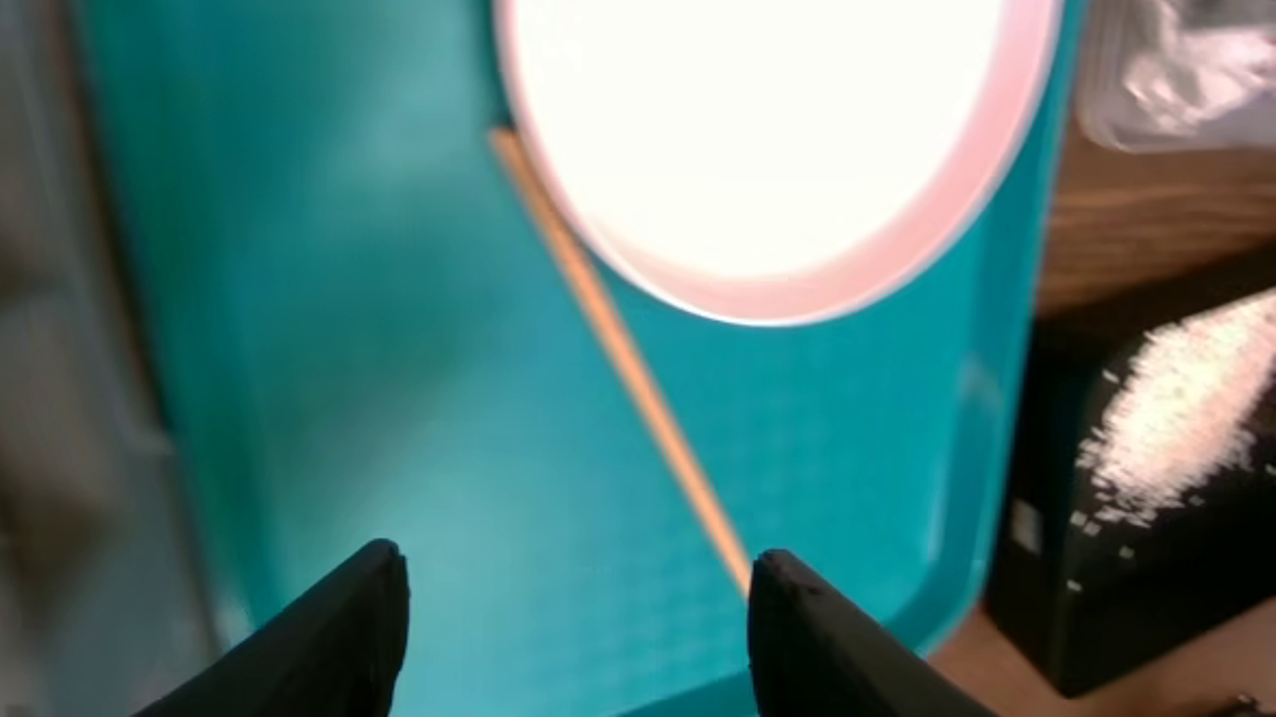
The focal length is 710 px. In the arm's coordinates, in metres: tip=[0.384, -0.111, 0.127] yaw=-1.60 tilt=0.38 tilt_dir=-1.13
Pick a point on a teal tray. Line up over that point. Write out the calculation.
Teal tray: at (397, 399)
Where the gripper would land: (433, 321)
Offset right in the picture: about -0.011 m
Offset up in the picture: about -0.024 m
Picture right, in the arm's axes = (cos(yaw), sin(yaw)) = (cos(-1.60), sin(-1.60)) = (-0.029, -1.000)
Picture up, in the arm's axes = (-sin(yaw), cos(yaw)) = (1.000, -0.029)
Move = offset right * picture right + offset up * picture up = -0.011 * (-0.029, -1.000) + (-0.024) * (1.000, -0.029) = (-0.024, 0.012) m
Target = tip + move = (0.384, -0.111) + (-0.024, 0.012) = (0.360, -0.099) m
Distance to move = sqrt((-0.024)^2 + 0.012^2) = 0.027 m
Already lined up (within 0.02 m)? 0.027 >= 0.02, so no
